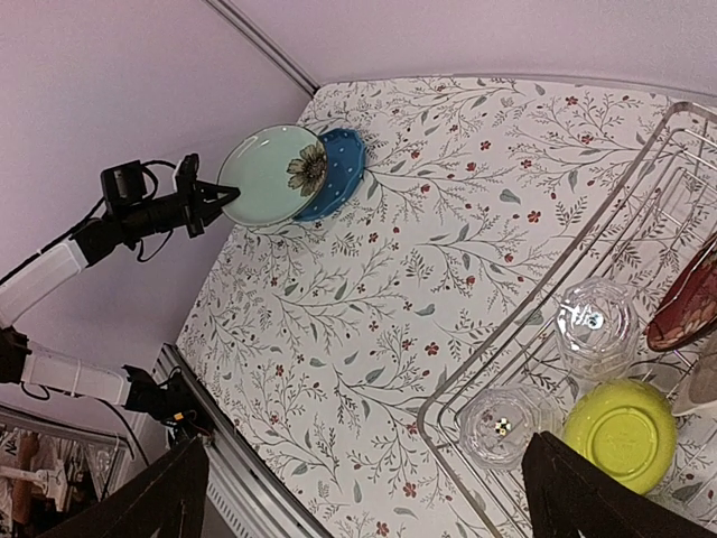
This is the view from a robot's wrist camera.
### Would the point at column 567, row 481 be more than 30 millimeters from the camera in this shot?
yes

### Would the point at column 233, row 509 be more than 260 millimeters from the camera in this shot?
yes

### Would the point at column 202, row 479 be more than 220 millimeters from the camera in this shot?
no

